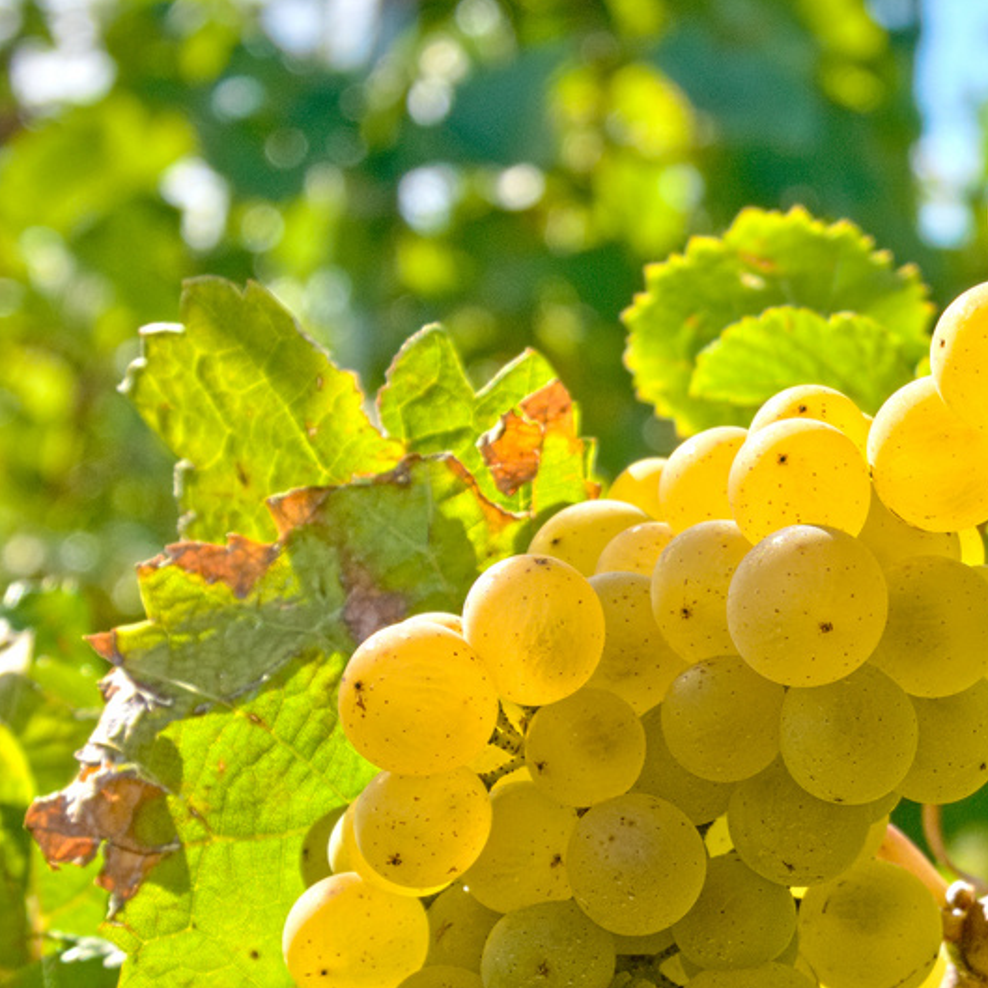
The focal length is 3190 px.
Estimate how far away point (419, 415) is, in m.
0.35
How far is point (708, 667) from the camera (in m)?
0.30
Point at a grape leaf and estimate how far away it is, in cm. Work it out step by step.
Position in the image: (757, 290)
Edge pixels: (624, 340), (908, 268)
Size in pixels = sqrt((908 - 624)^2 + (340 - 268)^2) = 293 px
True size: about 3.7 cm
Depth = focal length * true size / size in pixels = 3190 * 3.7 / 293 = 40.3 cm
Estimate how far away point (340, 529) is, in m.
0.34
